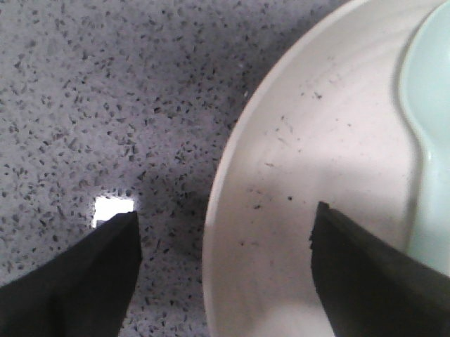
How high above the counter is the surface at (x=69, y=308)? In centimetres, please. 6.8 centimetres
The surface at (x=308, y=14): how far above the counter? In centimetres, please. 0.0 centimetres
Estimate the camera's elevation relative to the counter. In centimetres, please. 13.8 centimetres
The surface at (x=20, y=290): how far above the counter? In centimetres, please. 7.1 centimetres
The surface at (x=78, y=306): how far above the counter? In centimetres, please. 6.5 centimetres
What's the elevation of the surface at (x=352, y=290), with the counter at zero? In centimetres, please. 4.8 centimetres
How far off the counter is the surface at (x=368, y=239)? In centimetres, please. 4.7 centimetres
